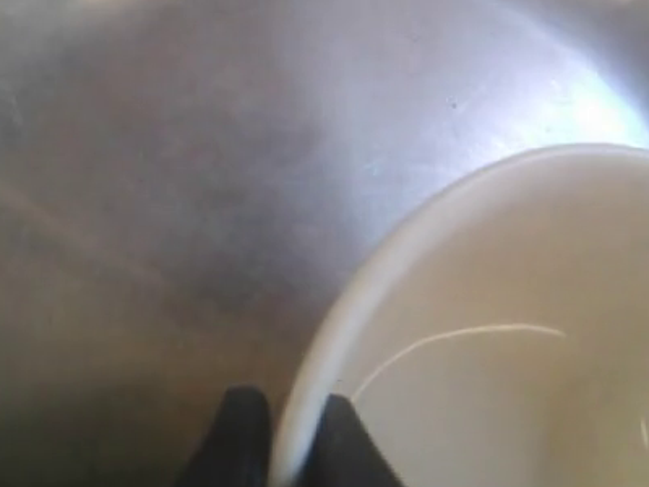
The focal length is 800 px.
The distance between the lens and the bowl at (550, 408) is 17.0 centimetres.
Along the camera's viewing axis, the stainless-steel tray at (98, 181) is 14.7 centimetres out.
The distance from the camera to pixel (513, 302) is 16.2 centimetres.
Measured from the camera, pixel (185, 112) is 15.7 centimetres away.
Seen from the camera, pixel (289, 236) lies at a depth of 16.3 centimetres.
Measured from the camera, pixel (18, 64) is 14.2 centimetres away.
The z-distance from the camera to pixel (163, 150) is 15.4 centimetres.
